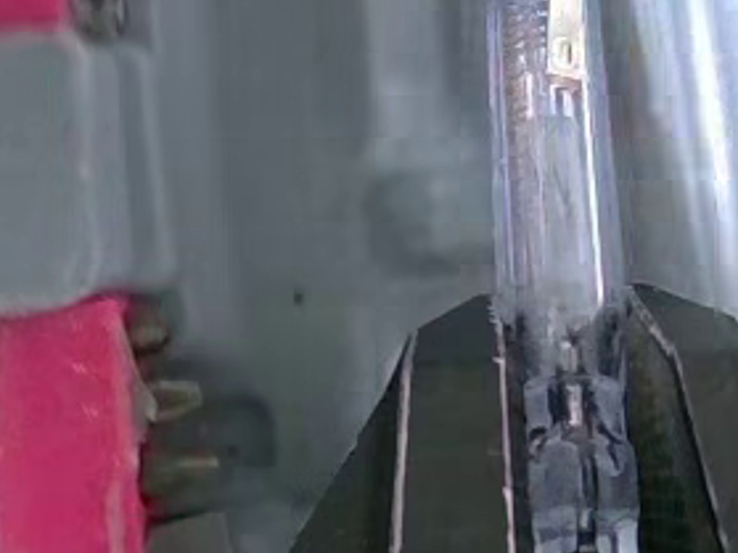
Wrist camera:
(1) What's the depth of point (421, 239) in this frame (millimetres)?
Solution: 120 mm.
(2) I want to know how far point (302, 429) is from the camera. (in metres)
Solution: 0.117 m.
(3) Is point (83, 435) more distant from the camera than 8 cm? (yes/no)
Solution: Yes.
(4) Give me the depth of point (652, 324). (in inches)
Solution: 3.4 in.
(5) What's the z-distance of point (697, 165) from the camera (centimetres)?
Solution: 11.2 cm.
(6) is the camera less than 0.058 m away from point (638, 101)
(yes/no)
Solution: No.
